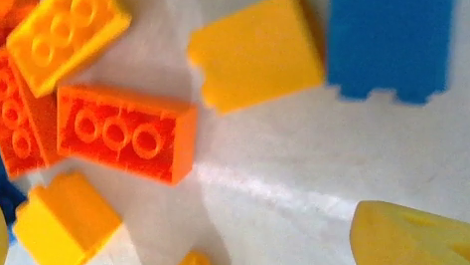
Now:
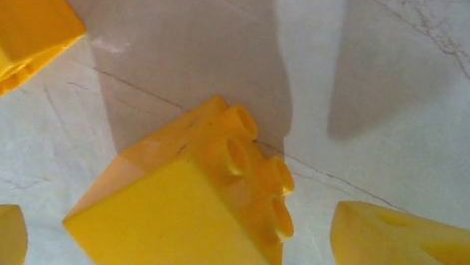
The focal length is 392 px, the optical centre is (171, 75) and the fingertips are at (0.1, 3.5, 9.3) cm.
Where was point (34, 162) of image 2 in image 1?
out of view
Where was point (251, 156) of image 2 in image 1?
out of view
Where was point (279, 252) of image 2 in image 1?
out of view
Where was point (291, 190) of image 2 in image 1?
out of view
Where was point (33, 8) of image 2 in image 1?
[94, 220]
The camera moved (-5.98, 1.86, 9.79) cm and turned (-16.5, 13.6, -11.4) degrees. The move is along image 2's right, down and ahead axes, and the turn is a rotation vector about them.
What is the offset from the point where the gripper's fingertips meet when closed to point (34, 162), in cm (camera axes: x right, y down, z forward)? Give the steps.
Match in image 1: out of view, so can't triangulate
Depth by eye ~ 12.8 cm
Right of the camera = (x - centre x) * depth / focal length = (34 - 171) * 12.8 / 392 = -4.5 cm
Down from the camera = (y - centre y) * depth / focal length = (162 - 75) * 12.8 / 392 = 2.8 cm
From the fingertips = (right, down, depth) - fingertips = (-4.5, 2.8, 12.8) - (0.1, 3.5, 9.3) = (-4.6, -0.7, 3.5) cm
Is that point where the fingertips would close? no
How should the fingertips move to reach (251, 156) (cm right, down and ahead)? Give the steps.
Match in image 1: out of view, so can't triangulate
Depth by eye ~ 9.1 cm
Right of the camera = (x - centre x) * depth / focal length = (251 - 171) * 9.1 / 392 = 1.9 cm
Down from the camera = (y - centre y) * depth / focal length = (156 - 75) * 9.1 / 392 = 1.9 cm
From the fingertips = (right, down, depth) - fingertips = (1.9, 1.9, 9.1) - (0.1, 3.5, 9.3) = (1.8, -1.6, -0.2) cm
Is that point where the fingertips would close? maybe
